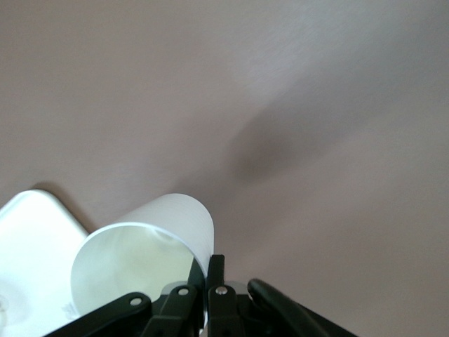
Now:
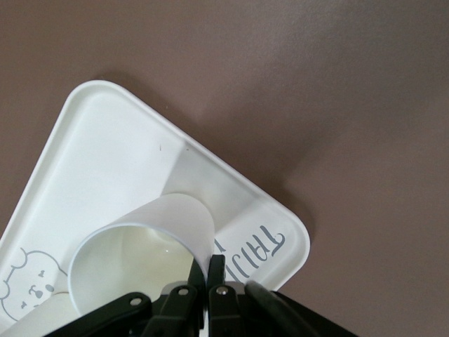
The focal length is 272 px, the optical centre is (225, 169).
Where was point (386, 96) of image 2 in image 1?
hidden
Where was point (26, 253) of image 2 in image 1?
out of view
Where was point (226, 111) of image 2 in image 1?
hidden
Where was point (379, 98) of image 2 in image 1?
hidden
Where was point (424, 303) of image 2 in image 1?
out of view
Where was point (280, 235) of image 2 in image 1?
hidden
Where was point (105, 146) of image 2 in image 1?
[32, 223]
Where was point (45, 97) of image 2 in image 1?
[0, 183]
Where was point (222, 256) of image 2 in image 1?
on the gripper
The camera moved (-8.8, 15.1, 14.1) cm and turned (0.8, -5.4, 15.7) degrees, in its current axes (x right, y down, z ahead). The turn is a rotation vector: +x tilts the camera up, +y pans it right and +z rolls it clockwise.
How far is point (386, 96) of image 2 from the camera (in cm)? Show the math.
Same point in image 1: hidden, so can't triangulate
Estimated depth ≈ 18.4 cm
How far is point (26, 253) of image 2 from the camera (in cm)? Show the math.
Same point in image 1: out of view, so can't triangulate
Estimated depth ≈ 26.3 cm
